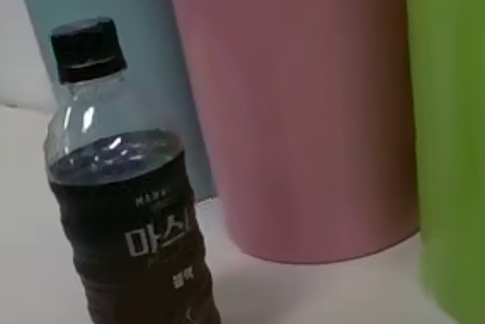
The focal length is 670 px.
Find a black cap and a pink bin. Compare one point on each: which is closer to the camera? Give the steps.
Black cap: at (80, 52), depth ≈ 29.3 cm
Pink bin: at (293, 24), depth ≈ 35.4 cm
Depths: 29.3 < 35.4
Closer to the camera: black cap
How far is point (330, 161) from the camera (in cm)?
39.3
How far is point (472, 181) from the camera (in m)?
0.303
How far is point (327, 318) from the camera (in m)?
0.378
